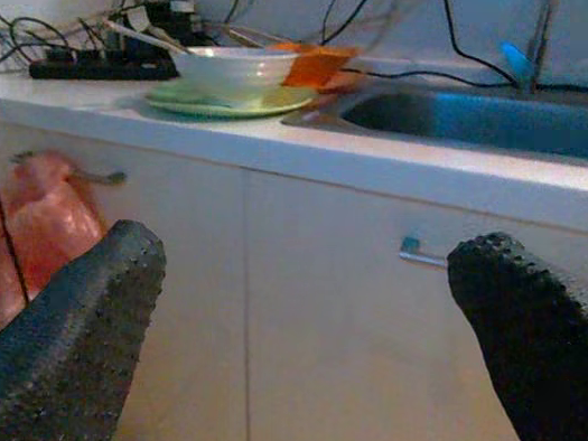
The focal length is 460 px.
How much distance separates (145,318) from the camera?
0.282 feet

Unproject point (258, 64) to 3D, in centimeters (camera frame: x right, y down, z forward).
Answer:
(-4.2, -17.9, 51.2)

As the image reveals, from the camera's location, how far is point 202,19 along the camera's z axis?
0.96 metres

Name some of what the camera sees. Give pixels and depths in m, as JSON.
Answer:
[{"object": "bowl", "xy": [236, 72], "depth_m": 0.513}]

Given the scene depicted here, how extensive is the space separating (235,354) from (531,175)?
43.1 cm

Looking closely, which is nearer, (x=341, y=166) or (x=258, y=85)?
(x=341, y=166)

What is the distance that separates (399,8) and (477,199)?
0.56 m

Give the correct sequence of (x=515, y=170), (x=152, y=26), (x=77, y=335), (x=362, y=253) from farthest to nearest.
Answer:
(x=152, y=26) → (x=362, y=253) → (x=515, y=170) → (x=77, y=335)

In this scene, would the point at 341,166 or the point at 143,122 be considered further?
the point at 143,122

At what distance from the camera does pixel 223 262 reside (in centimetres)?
55.9

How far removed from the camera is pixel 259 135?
471 millimetres

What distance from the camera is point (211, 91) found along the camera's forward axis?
0.54 meters

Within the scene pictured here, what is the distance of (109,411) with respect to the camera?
73 mm

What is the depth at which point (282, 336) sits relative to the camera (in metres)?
0.57

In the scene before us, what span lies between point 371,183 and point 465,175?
8.3cm

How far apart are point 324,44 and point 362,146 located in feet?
1.73

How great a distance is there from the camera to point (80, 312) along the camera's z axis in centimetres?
6.5

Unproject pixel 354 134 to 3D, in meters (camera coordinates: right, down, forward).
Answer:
(0.065, -0.093, 0.487)
